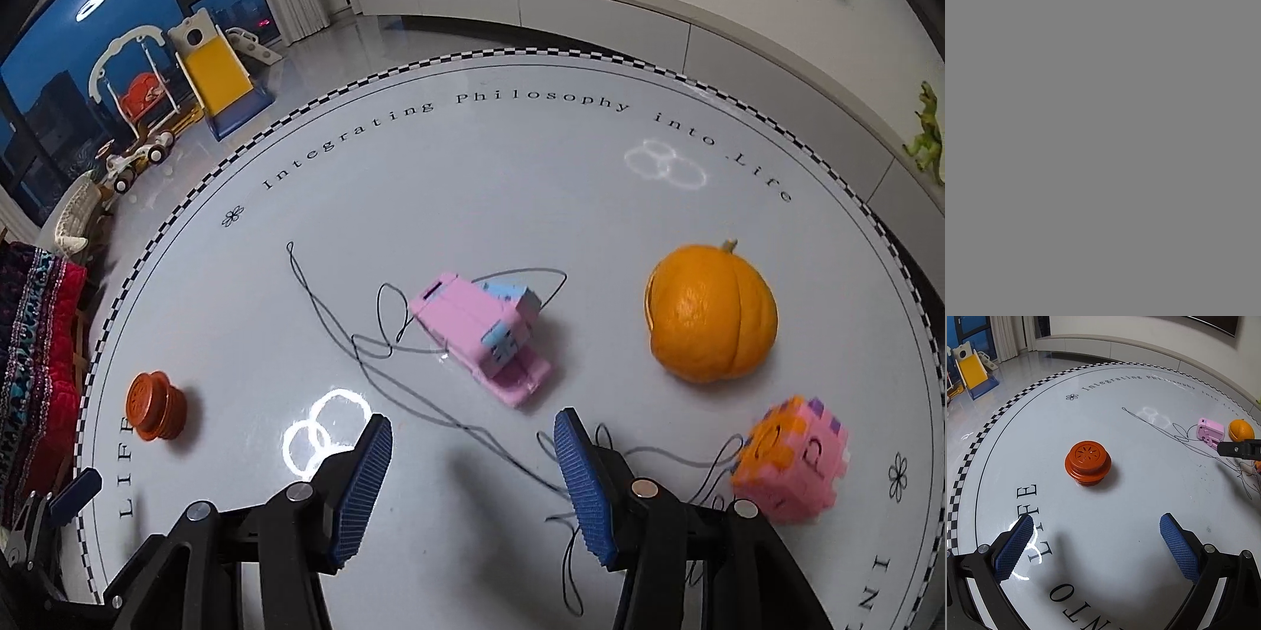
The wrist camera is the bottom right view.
[INFO] the orange-brown screw cap seen at (1088, 462) physical width: 0.041 metres.
[INFO] camera range to the round white table seen at (1122, 435): 0.203 metres.
